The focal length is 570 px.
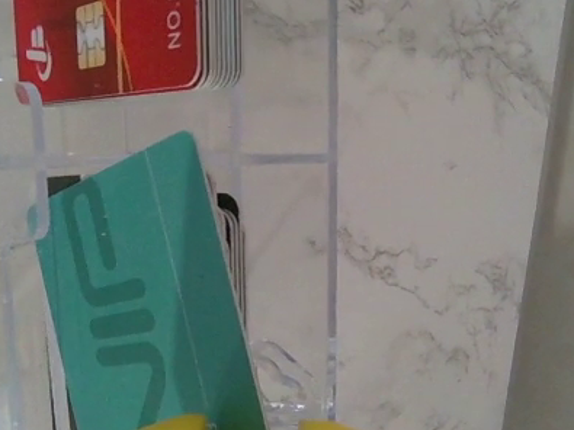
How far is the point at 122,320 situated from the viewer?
0.099 metres

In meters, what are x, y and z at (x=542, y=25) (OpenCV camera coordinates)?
(0.158, -0.118, 0.366)

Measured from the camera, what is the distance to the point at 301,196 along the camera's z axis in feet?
0.784

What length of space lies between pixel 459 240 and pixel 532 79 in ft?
0.394

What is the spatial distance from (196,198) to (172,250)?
10mm

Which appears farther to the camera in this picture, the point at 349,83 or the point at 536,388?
the point at 536,388

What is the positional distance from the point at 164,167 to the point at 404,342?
233 millimetres

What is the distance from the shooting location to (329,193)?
9.83 inches

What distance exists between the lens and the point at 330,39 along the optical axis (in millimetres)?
240

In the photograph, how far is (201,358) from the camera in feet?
0.300

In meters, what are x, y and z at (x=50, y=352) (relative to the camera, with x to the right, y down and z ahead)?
(-0.073, 0.043, 0.172)

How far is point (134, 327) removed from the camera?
0.097 meters

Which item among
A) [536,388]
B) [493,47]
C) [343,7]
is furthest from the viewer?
[536,388]

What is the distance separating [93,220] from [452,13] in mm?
255

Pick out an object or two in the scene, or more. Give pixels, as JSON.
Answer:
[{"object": "clear acrylic card tray", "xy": [327, 163]}]

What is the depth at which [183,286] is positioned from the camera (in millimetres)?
91

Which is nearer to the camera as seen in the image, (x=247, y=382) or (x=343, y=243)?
(x=247, y=382)

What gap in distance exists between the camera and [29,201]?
16.4cm
